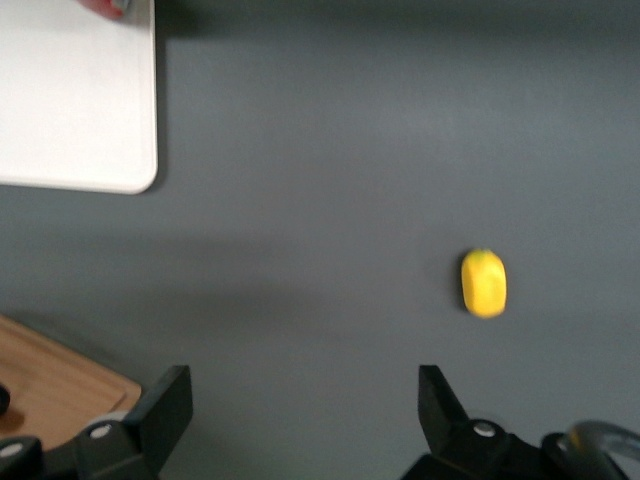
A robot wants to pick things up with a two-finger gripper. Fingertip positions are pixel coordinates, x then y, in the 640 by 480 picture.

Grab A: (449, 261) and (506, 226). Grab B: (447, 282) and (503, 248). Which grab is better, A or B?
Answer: B

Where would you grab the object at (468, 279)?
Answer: [[459, 309], [504, 255]]

